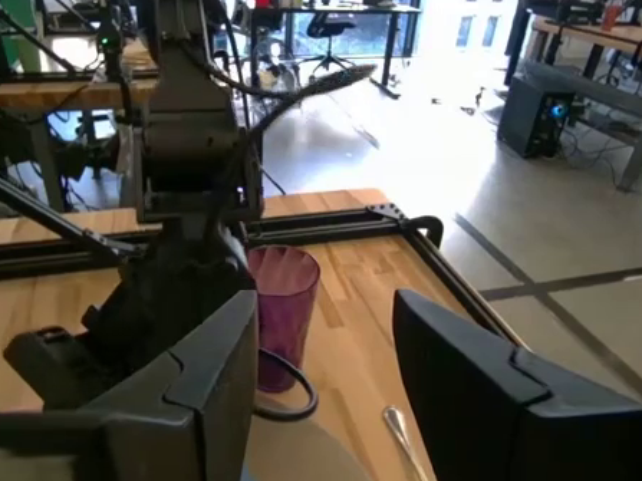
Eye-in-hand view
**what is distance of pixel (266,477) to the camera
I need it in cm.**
Maybe 45.7 cm.

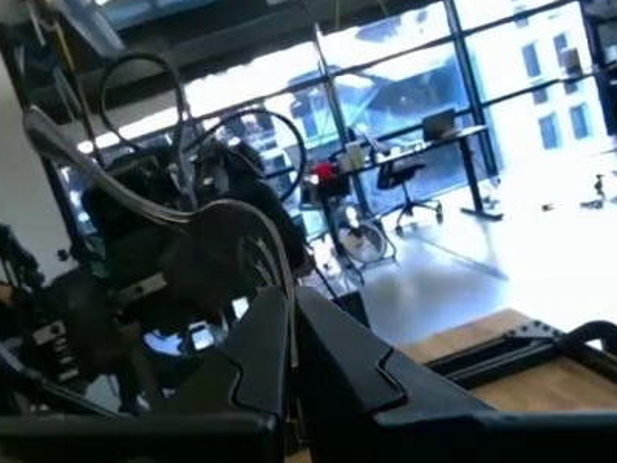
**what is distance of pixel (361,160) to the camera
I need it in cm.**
Maybe 444.7 cm.

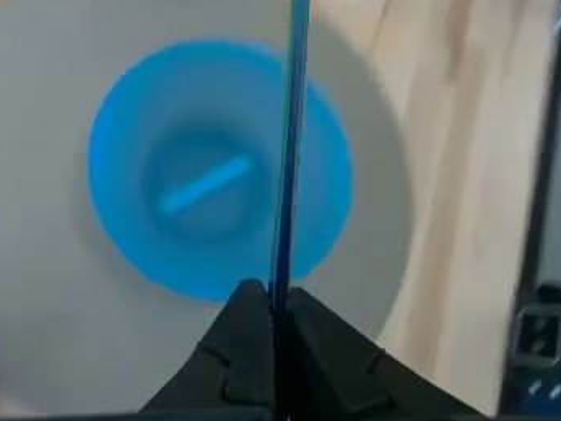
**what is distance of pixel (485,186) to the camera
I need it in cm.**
Maybe 48.4 cm.

